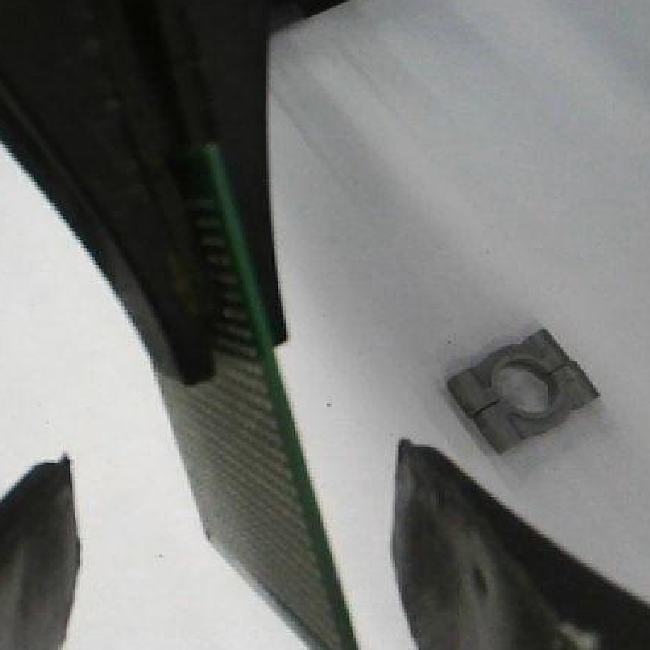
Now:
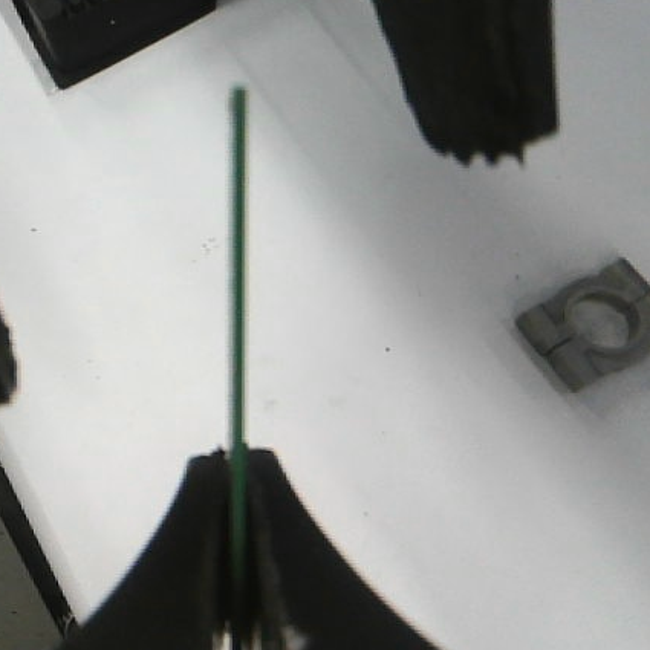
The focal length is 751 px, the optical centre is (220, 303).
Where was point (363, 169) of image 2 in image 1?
[311, 232]
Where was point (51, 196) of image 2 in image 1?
[9, 239]
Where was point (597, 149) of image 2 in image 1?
[523, 228]
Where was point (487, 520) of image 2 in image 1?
hidden
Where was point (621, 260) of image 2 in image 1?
[542, 331]
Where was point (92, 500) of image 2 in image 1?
hidden
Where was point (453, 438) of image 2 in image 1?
[386, 492]
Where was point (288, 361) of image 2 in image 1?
hidden
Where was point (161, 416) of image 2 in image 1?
[107, 462]
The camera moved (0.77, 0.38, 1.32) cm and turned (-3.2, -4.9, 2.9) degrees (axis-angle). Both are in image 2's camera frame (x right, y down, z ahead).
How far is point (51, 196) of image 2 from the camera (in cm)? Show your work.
Match in image 1: (9, 239)
Lens distortion: small
Without the rotation = (9, 239) rotated by (3.2, 4.9, -2.9) degrees = (72, 207)
Shift in x = 72 - 51 = 21 px
Pixels from centre = 72 - 220 = -148 px
Depth = (focal length × move right - pixels from centre × move ahead) / shift = (751 × 0.77 - (-148) × 1.32) / 21 = (578.27 - (-195.36)) / 21 = 773.63 / 21 = 36.8 cm
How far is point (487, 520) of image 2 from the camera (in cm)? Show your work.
Match in image 1: hidden, so can't triangulate
Depth ≈ 29.7 cm
